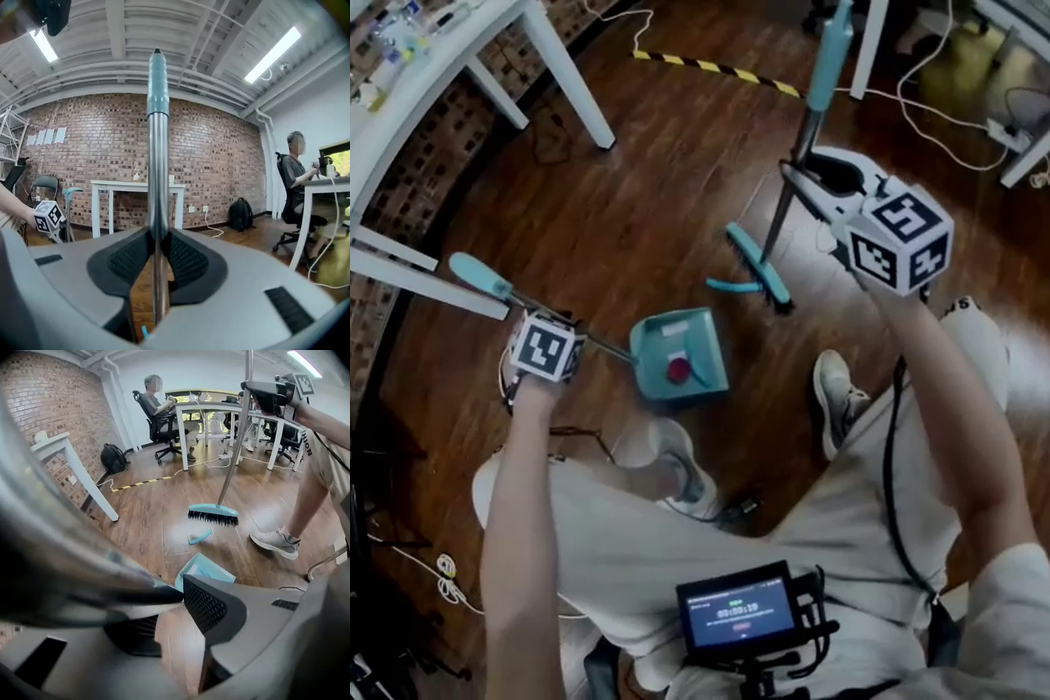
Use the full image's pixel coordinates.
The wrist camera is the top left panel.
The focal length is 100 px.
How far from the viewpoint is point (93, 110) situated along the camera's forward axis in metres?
1.25

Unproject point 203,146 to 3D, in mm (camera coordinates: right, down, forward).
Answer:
(502, -492, 1767)

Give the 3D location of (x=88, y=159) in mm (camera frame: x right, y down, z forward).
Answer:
(-1259, -228, 1185)

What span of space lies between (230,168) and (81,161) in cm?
258.2

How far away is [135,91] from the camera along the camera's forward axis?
1.52m

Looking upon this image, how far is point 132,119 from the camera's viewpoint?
57.15 inches

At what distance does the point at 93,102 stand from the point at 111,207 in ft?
6.07

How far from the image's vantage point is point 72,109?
1118mm

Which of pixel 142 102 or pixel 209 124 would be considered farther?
pixel 209 124

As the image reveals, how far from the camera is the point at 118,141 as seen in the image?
1.35m

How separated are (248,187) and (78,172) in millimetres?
3153

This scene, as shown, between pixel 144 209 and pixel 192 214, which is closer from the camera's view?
pixel 144 209

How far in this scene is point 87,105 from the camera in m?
1.22

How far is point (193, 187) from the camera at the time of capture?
1.62 m

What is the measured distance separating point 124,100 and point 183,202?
189.9 centimetres

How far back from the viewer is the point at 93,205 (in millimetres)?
682

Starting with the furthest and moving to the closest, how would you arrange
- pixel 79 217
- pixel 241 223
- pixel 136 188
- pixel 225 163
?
pixel 225 163 > pixel 241 223 > pixel 79 217 > pixel 136 188
